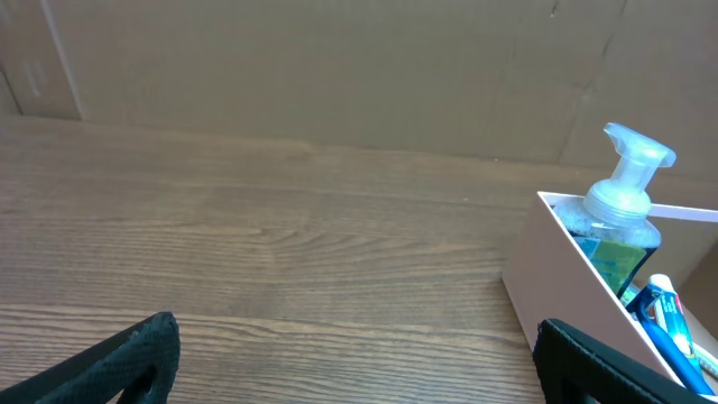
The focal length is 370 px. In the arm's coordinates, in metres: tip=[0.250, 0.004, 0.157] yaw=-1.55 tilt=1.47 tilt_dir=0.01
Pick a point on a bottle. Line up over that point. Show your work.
Bottle: pixel (617, 237)
Where the gripper would land: below the picture
Gap right in the picture ≈ 0.207 m
Gap up in the picture ≈ 0.161 m
Picture right, in the arm's axes = (cos(yaw), sin(yaw)) = (cos(-1.55), sin(-1.55)) = (0.021, -1.000)
Picture up, in the arm's axes = (-sin(yaw), cos(yaw)) = (1.000, 0.021)
Move = gap right · picture right + gap up · picture up = 0.207 · (0.021, -1.000) + 0.161 · (1.000, 0.021) = (0.165, -0.204) m
Goal = tip + move = (0.250, 0.004) + (0.165, -0.204) = (0.415, -0.200) m
Length of the move = √(0.165² + (-0.204)²) = 0.262 m
Lined up already (within 0.02 m)? 0.262 ≥ 0.02, so no
